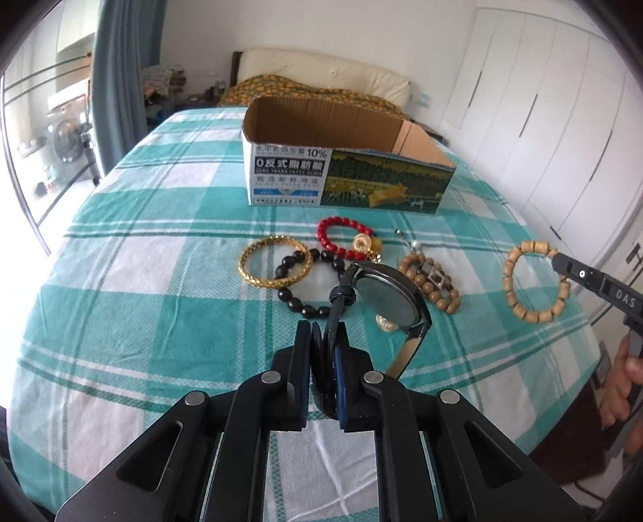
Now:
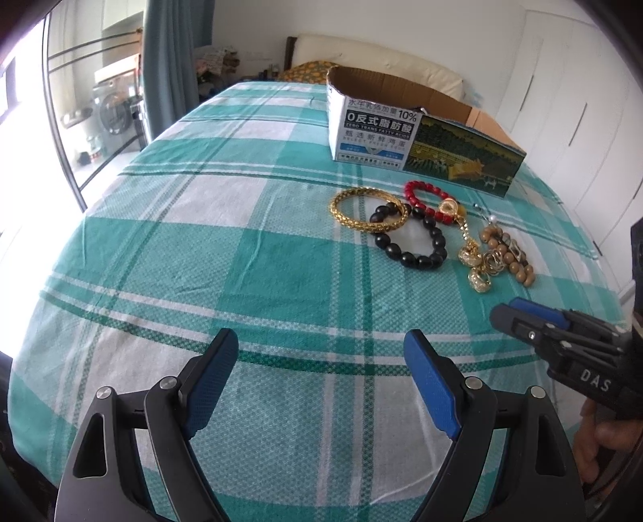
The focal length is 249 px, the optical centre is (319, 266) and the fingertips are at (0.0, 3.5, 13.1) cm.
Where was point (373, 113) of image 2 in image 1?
[281, 156]
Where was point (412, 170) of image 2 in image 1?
[330, 203]
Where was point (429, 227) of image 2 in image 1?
[338, 270]
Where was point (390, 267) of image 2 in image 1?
[292, 320]
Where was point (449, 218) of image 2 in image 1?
[361, 255]
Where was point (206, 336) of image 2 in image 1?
[144, 395]
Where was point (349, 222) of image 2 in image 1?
[252, 281]
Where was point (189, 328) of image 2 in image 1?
[131, 389]
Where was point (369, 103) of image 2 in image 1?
[275, 147]
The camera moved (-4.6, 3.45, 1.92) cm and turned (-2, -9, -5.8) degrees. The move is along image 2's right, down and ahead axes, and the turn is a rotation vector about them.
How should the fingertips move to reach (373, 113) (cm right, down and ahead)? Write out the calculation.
Same point in image 1: (281, 156)
Lens distortion: too large to triangulate
Estimated depth ~ 21.9 cm
Right of the camera ~ 5.6 cm
Down from the camera ~ -15.9 cm
From the fingertips = (right, down, depth) - fingertips = (5.6, -15.9, 21.9) - (0.0, 3.5, 13.1) = (5.6, -19.4, 8.8) cm
Is that point where the fingertips would close? no
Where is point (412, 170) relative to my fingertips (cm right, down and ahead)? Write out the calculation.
Same point in image 1: (330, 203)
Lens distortion: too large to triangulate
Estimated depth ~ 27.3 cm
Right of the camera ~ 11.4 cm
Down from the camera ~ -11.8 cm
From the fingertips = (right, down, depth) - fingertips = (11.4, -11.8, 27.3) - (0.0, 3.5, 13.1) = (11.4, -15.3, 14.2) cm
Is that point where the fingertips would close? no
